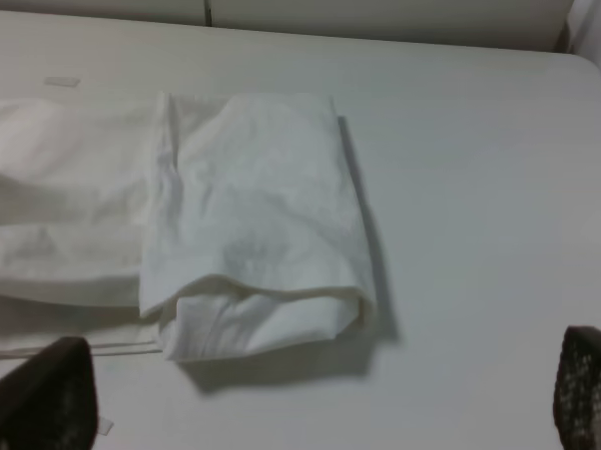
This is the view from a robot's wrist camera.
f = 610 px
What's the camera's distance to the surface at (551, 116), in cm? 59.7
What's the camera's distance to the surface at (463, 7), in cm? 65.2
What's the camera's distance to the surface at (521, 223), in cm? 50.2
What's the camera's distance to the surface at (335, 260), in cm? 41.1
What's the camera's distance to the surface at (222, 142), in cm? 54.1
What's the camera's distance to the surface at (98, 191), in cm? 49.3
